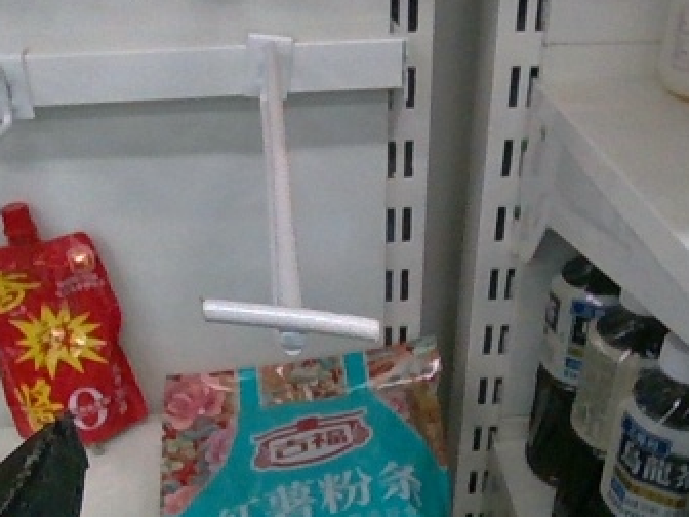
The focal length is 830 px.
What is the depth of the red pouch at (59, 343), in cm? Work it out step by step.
Real span ≈ 17.5 cm
Edges: (7, 205), (96, 441)
Span in pixels = sqrt((96 - 7)^2 + (441 - 205)^2) = 252 px
Distance from the camera = focal length * real span / span in pixels = 830 * 17.5 / 252 = 57.6 cm
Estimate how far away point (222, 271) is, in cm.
56.5
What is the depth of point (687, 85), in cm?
47.5
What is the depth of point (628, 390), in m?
0.466
